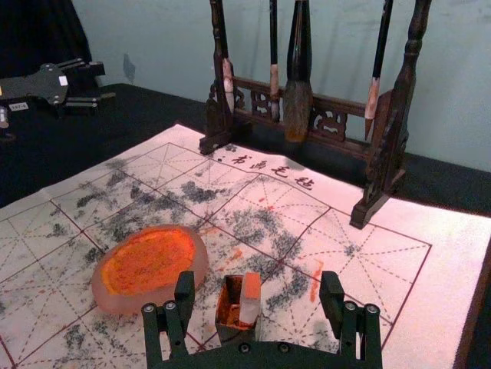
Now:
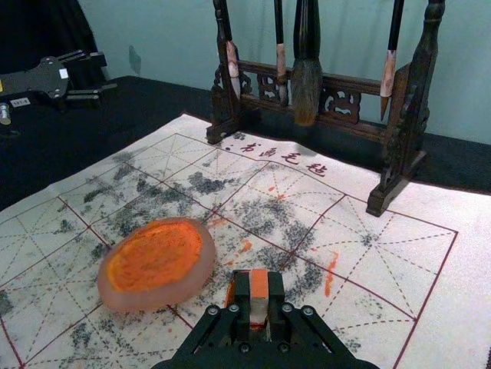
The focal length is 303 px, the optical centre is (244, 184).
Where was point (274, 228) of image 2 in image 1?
[263, 237]
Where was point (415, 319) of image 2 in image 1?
[392, 323]
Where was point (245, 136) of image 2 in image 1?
[237, 148]
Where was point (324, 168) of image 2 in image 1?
[312, 182]
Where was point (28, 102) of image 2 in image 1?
[27, 107]
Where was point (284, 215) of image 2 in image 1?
[273, 225]
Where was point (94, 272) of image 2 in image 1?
[88, 275]
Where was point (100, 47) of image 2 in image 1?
[94, 53]
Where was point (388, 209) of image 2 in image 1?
[370, 222]
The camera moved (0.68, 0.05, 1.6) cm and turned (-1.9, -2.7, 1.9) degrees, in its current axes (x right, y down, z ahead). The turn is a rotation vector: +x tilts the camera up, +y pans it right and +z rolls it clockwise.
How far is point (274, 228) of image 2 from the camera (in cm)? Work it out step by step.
Same point in image 1: (263, 237)
Lens distortion: small
Without the rotation = (263, 237) rotated by (1.9, 2.7, -1.9) degrees = (279, 226)
Disparity in x = 279 - 274 = 5 px, too small to triangulate
Depth ≈ 28.5 cm
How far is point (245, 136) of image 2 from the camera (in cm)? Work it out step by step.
Same point in image 1: (237, 148)
Lens distortion: small
Without the rotation = (237, 148) rotated by (1.9, 2.7, -1.9) degrees = (250, 138)
Disparity in x = 250 - 245 = 5 px, too small to triangulate
Depth ≈ 44.2 cm
